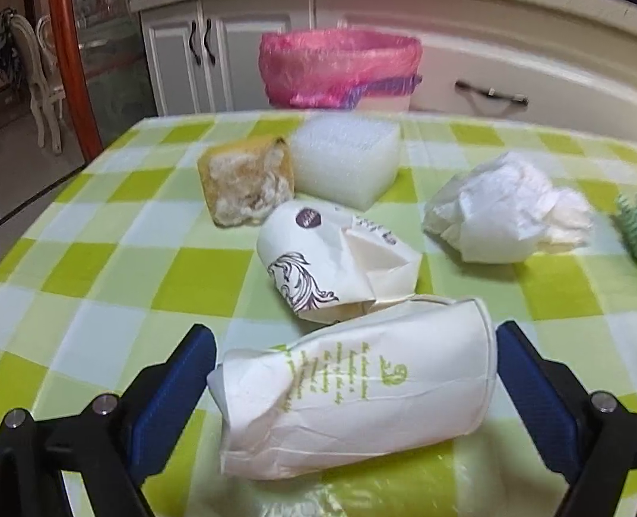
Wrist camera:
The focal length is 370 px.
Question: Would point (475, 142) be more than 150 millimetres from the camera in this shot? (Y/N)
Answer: Y

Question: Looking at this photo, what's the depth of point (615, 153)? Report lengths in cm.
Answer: 33.9 centimetres

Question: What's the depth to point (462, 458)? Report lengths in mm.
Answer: 135 millimetres

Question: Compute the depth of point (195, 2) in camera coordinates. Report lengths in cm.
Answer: 77.0 centimetres

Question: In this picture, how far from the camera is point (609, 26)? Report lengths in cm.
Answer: 31.5 centimetres

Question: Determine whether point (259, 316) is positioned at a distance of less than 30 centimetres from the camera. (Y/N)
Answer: Y

